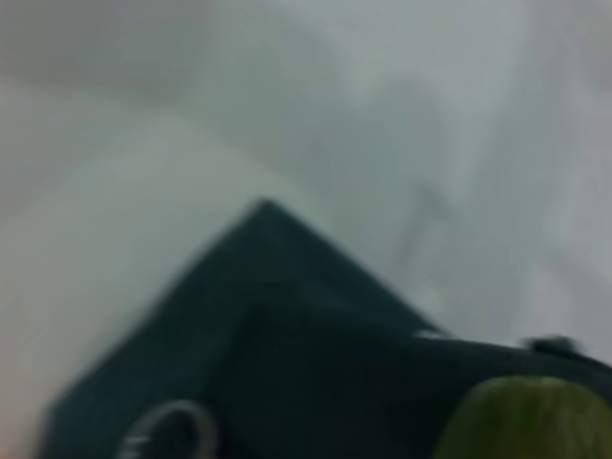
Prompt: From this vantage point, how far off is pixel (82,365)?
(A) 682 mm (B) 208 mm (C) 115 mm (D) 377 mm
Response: D

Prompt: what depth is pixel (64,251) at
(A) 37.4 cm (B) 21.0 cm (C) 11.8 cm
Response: A

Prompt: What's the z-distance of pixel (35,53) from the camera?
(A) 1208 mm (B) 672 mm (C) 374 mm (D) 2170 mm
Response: C

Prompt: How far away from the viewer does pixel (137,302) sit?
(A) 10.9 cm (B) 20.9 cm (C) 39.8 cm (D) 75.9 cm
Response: C

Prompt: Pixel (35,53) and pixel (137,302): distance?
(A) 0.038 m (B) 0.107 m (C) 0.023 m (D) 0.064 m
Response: B

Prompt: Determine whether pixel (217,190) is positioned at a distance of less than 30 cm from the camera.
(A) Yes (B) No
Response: B

